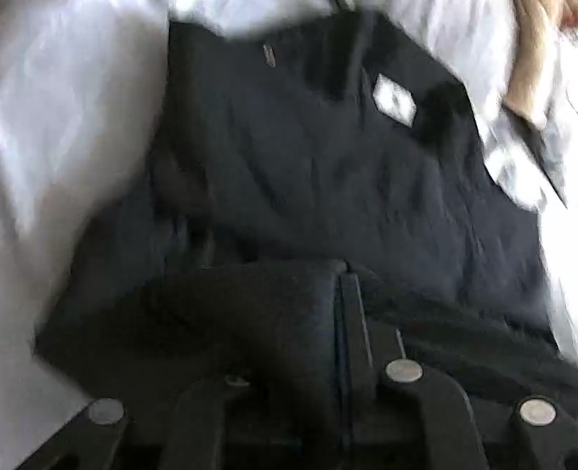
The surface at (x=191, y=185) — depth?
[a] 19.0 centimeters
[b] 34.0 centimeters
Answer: [b]
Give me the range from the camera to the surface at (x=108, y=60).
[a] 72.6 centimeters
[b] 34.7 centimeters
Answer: [b]
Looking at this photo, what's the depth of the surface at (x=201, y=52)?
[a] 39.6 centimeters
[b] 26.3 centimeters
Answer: [a]
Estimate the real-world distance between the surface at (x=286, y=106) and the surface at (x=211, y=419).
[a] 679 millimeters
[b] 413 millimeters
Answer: [b]
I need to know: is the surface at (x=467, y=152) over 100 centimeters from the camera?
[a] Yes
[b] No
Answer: [b]
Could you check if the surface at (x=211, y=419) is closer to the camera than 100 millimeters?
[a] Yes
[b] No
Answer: [a]
